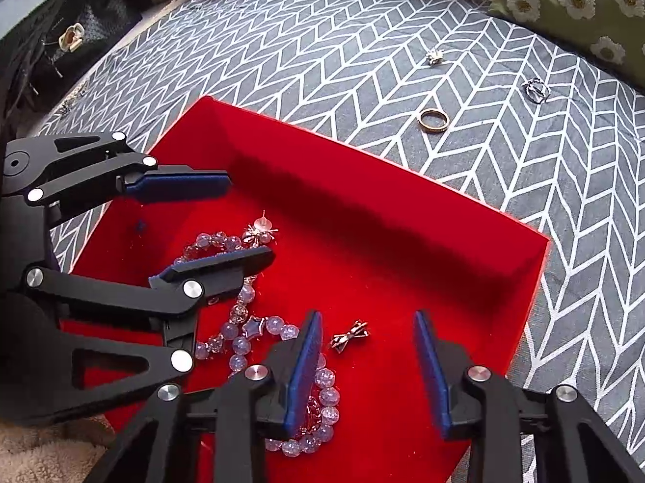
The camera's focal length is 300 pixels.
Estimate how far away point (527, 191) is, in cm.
17.6
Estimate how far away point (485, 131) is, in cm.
19.8
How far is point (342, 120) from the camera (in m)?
0.208
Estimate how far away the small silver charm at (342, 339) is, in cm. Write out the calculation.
Actual span: about 2.1 cm
Edges: (330, 347), (366, 326)
Span in pixels = sqrt((366 - 330)^2 + (347 - 326)^2) = 42 px
Distance = focal length * actual span / span in pixels = 300 * 2.1 / 42 = 15.0 cm
